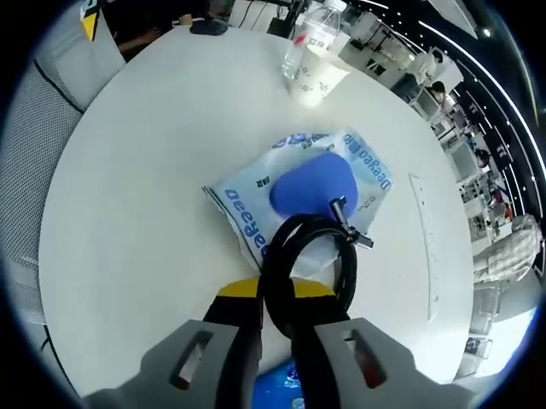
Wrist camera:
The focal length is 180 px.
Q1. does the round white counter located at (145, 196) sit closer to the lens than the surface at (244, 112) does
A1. Yes.

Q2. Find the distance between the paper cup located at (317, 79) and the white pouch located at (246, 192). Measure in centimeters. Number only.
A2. 18.1

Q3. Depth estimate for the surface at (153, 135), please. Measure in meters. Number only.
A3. 0.148

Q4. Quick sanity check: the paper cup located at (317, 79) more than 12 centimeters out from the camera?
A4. Yes.

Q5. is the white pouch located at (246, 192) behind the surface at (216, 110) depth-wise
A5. No.

